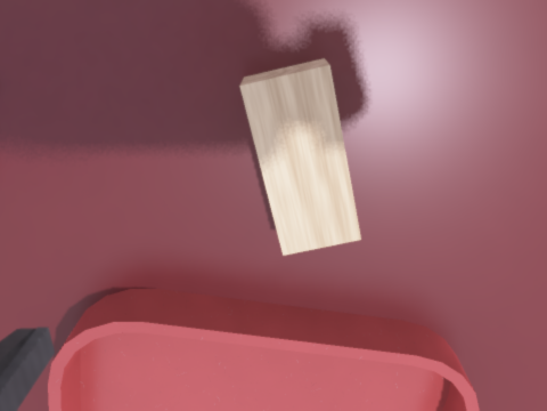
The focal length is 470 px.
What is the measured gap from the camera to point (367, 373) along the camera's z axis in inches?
10.58

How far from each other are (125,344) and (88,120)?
0.123 metres

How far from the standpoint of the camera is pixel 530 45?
20.2 centimetres

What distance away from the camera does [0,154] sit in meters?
0.224

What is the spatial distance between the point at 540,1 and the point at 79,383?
29.9 cm

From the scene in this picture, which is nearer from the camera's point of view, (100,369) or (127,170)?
(127,170)

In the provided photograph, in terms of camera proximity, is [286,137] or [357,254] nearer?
[286,137]

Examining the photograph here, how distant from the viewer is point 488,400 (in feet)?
0.918

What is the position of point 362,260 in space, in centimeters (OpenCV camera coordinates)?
(4.6, 2.9, 24.4)

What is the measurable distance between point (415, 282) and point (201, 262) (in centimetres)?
11.3

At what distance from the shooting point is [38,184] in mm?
229

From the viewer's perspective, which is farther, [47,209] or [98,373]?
[98,373]

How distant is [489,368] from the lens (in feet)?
0.887

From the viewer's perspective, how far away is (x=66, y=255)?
0.244 meters

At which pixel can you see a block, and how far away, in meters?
[302, 155], 0.197 meters

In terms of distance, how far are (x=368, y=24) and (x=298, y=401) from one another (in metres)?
0.208

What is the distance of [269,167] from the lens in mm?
199

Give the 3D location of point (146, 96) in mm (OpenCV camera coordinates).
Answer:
(-57, -49, 212)
